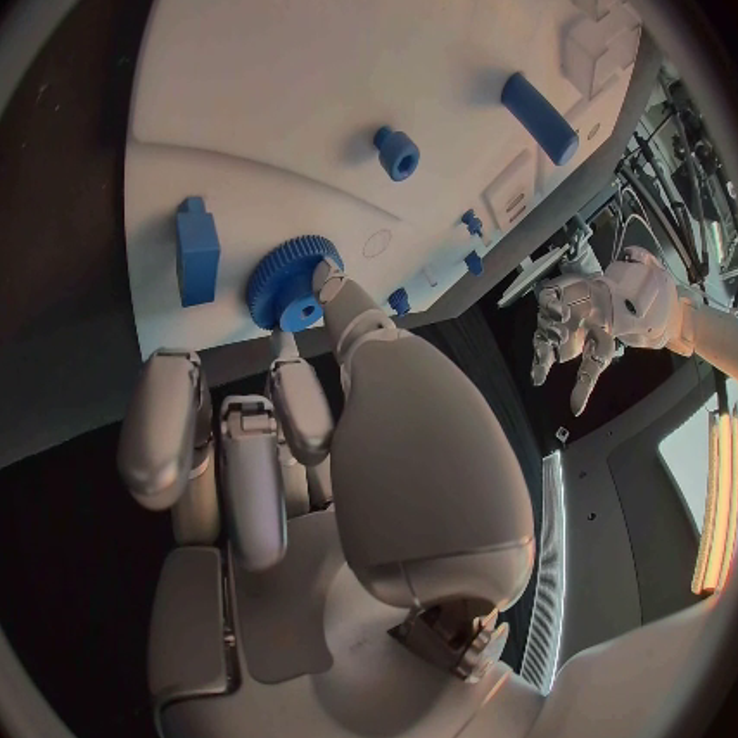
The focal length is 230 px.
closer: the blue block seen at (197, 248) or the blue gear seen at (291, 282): The blue block.
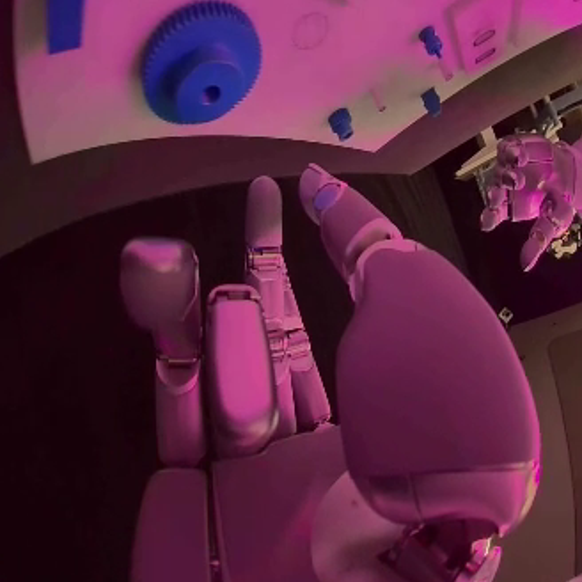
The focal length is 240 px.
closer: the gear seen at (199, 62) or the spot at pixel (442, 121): The gear seen at (199, 62).
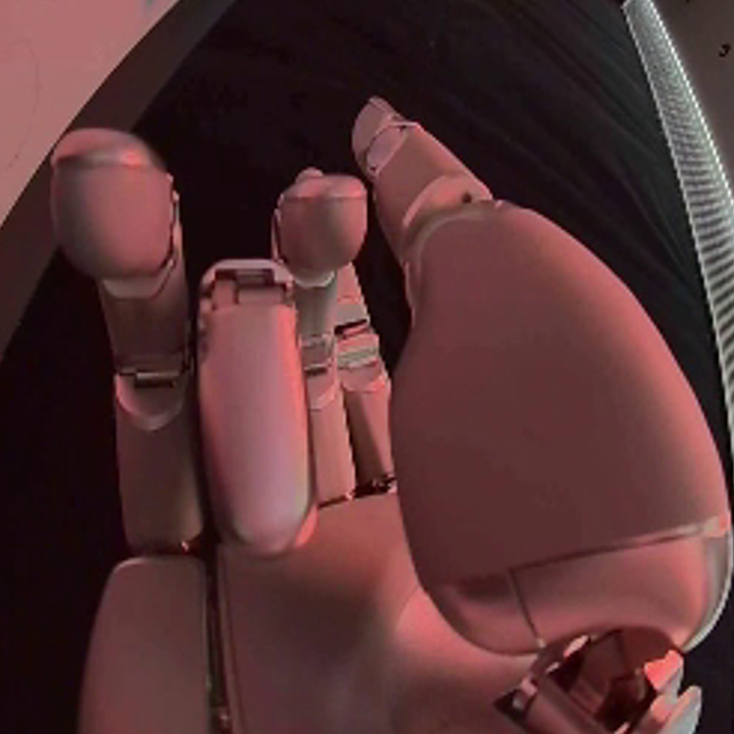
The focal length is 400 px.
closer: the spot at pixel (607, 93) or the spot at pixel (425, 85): The spot at pixel (425, 85).
